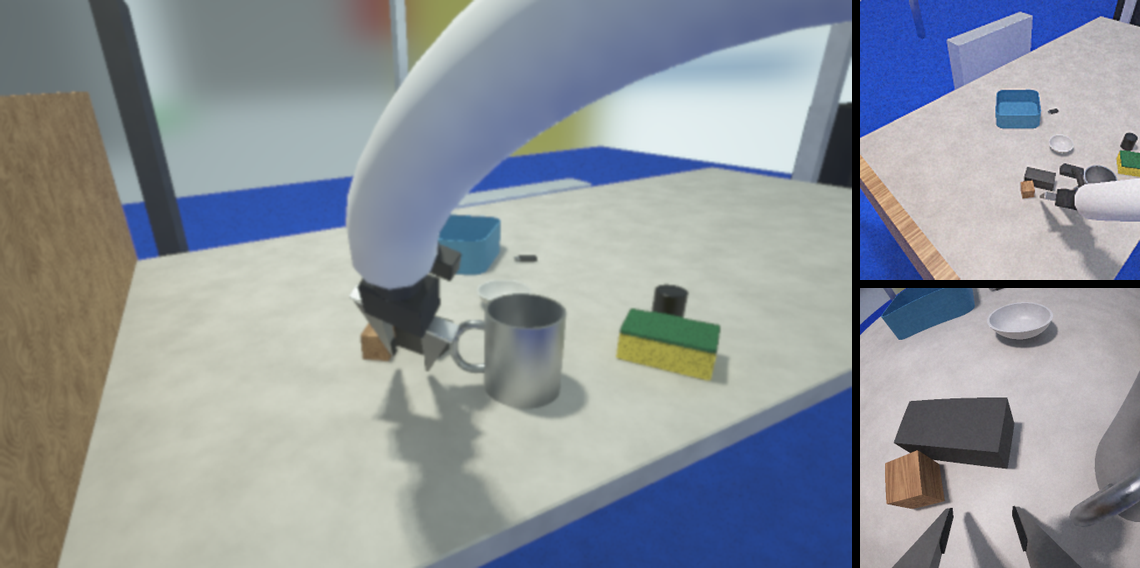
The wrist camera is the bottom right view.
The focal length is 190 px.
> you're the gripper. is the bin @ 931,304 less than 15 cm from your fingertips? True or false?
False.
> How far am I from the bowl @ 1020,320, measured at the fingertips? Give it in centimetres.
23.1 cm.
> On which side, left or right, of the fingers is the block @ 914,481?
Left.
